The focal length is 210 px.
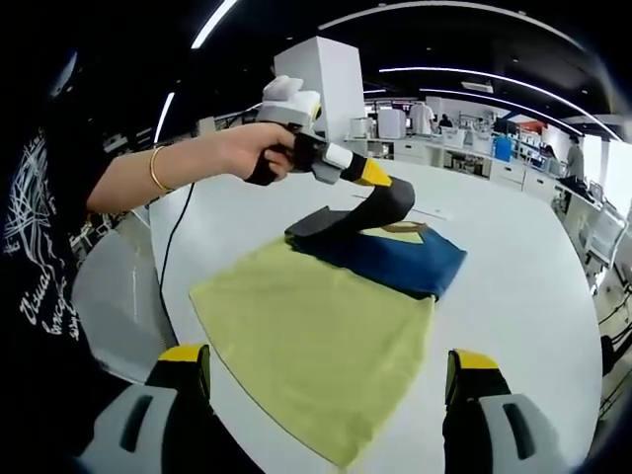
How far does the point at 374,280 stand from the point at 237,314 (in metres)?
0.210

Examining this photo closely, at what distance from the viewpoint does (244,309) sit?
0.924ft

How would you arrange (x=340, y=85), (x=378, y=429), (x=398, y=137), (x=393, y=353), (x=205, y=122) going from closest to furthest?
(x=378, y=429) < (x=393, y=353) < (x=398, y=137) < (x=340, y=85) < (x=205, y=122)

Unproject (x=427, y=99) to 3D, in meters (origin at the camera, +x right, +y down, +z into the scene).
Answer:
(3.160, -4.837, 4.575)

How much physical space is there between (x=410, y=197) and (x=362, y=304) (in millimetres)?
160

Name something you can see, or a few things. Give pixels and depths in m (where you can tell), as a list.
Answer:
- black sleeve (322,223)
- blue sleeve (400,258): 0.335 m
- white table (513,295)

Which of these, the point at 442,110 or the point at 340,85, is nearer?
the point at 340,85

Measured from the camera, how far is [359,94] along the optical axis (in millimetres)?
2630

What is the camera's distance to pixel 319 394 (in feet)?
0.576

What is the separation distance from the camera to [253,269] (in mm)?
359

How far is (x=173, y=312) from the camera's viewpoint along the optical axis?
28.0 cm

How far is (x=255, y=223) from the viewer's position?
52.1 cm

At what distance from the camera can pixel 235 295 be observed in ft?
1.007

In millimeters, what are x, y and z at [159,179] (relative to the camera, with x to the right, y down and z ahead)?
(-184, -82, 163)

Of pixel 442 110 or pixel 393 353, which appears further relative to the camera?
pixel 442 110

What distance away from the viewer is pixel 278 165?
0.218 m

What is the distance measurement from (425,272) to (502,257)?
0.652 ft

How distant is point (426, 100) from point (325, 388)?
289.45 inches
